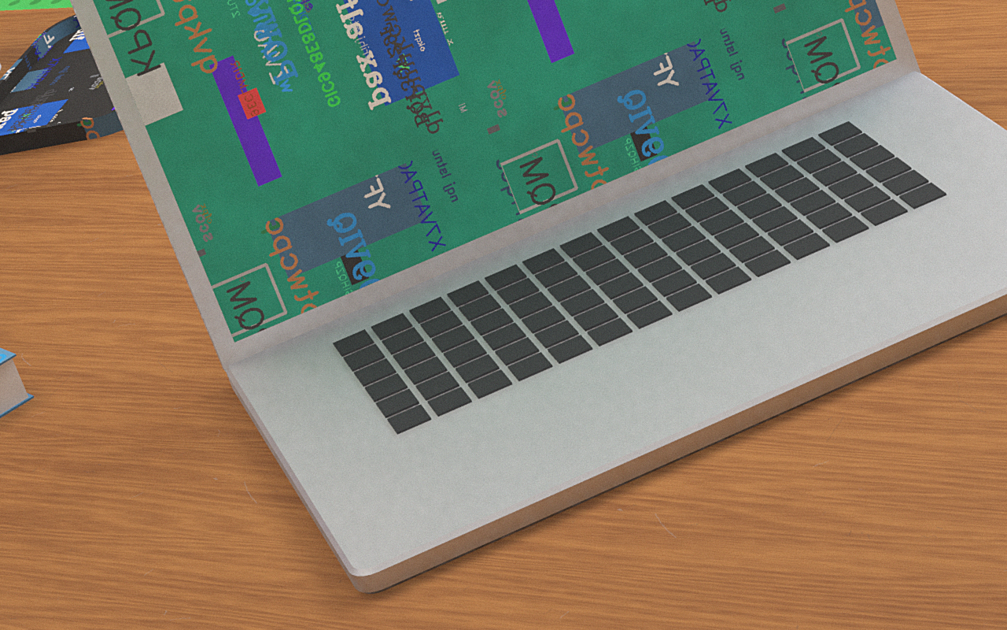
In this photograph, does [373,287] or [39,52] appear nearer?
[373,287]

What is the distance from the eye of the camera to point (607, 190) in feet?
5.12

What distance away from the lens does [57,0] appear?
4.69m

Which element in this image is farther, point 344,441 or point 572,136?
point 572,136

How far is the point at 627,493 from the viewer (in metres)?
1.33

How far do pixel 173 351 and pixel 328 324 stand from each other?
97 millimetres

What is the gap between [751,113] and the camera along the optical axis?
1.57 metres

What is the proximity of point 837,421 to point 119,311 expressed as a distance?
0.46m

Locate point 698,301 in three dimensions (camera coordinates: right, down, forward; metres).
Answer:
(0.084, -0.006, 1.437)

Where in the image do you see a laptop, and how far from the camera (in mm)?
(544, 234), 1551 mm

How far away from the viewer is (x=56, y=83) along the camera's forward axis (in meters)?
1.98

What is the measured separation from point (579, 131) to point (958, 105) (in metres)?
0.18

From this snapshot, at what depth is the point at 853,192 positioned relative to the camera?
148.5 centimetres

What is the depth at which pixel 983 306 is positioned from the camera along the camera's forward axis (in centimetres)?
136.1

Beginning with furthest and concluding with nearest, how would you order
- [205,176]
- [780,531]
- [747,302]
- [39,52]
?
[39,52] → [205,176] → [747,302] → [780,531]

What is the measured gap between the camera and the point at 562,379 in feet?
4.64

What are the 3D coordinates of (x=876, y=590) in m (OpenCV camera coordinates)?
(0.136, 0.100, 1.214)

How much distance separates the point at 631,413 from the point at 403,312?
0.19 metres
